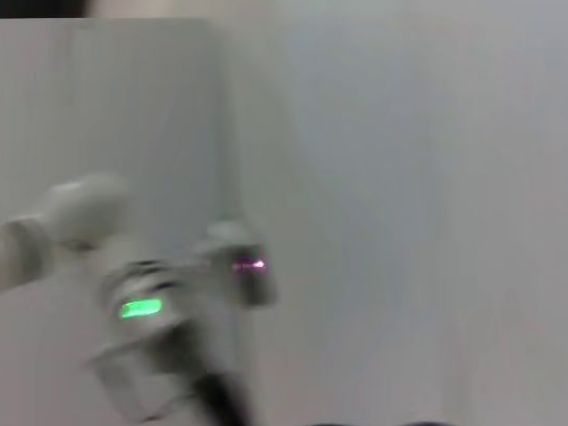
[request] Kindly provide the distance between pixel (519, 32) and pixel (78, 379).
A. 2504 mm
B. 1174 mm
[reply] B. 1174 mm
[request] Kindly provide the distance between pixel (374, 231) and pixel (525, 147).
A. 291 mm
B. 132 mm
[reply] A. 291 mm
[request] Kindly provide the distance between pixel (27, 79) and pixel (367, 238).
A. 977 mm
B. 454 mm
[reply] A. 977 mm
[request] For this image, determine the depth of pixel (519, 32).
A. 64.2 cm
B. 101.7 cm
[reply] A. 64.2 cm
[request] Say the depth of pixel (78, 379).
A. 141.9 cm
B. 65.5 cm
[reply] A. 141.9 cm
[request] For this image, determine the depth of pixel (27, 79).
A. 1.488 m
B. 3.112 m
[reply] A. 1.488 m
